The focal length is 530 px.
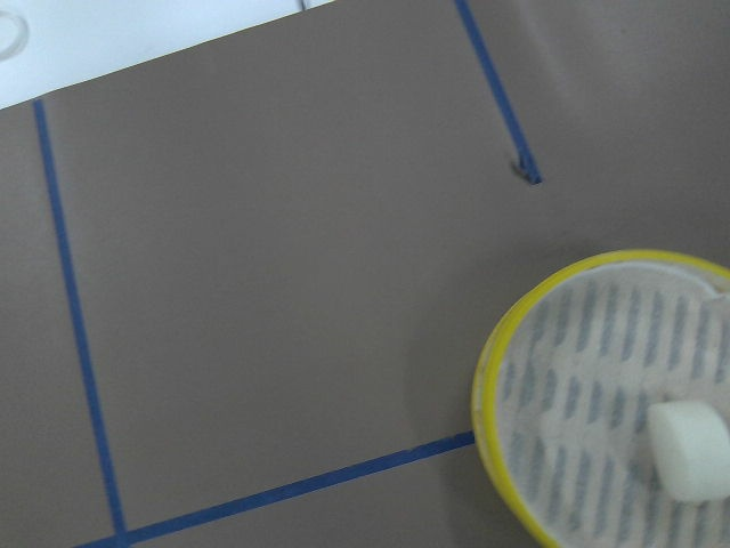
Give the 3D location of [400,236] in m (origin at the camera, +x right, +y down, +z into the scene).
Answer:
(0.030, -0.033, 0.438)

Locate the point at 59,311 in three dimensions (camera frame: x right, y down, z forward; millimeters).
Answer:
(-262, 30, 453)

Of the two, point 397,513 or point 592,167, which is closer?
point 397,513

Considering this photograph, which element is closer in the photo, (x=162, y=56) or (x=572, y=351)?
(x=572, y=351)

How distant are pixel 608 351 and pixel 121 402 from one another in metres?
0.380

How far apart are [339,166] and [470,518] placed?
29.8 centimetres

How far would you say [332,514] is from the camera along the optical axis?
39.9 centimetres

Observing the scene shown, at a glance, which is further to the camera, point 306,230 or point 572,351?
point 306,230

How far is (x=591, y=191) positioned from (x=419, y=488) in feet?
0.889

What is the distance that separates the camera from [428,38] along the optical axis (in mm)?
471

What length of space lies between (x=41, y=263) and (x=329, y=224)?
0.256m

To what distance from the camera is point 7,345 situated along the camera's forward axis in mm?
451

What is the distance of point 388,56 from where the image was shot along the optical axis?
47.2 centimetres

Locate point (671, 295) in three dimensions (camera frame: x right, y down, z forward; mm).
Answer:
(219, 13, 378)

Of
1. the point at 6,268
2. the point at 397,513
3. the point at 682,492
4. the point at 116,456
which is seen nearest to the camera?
the point at 682,492

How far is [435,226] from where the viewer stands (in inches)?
17.20

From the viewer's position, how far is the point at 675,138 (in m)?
0.432

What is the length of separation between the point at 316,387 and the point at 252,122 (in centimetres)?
23.9

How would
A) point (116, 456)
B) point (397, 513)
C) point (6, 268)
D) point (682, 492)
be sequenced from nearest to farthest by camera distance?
1. point (682, 492)
2. point (397, 513)
3. point (116, 456)
4. point (6, 268)

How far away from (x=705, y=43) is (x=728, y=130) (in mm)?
80

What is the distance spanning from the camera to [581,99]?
0.447m

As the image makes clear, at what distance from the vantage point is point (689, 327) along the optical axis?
375 millimetres

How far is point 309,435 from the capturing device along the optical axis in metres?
0.413
